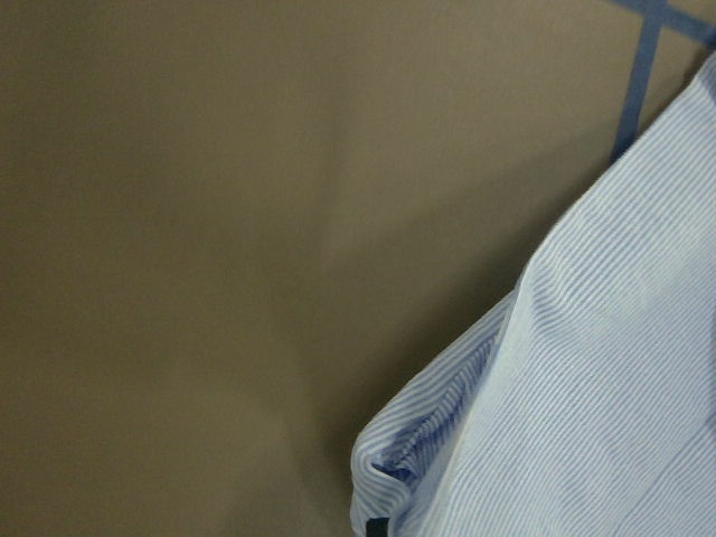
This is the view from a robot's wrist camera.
How far into the scene is point (435, 500), counting from the camera?
[A] 9 cm [B] 18 cm
Answer: B
What's the distance from my viewpoint to point (185, 46)?
[A] 20 cm [B] 9 cm
Answer: A
What's the distance to point (291, 270) from the camera position?
[A] 29 cm [B] 21 cm
Answer: B
What is the true 3D distance from point (291, 270) to point (204, 52)?
[A] 16 cm [B] 9 cm [C] 27 cm [D] 5 cm
Answer: B
How far from the camera would you say point (536, 398) is?
[A] 37 cm [B] 21 cm
Answer: B
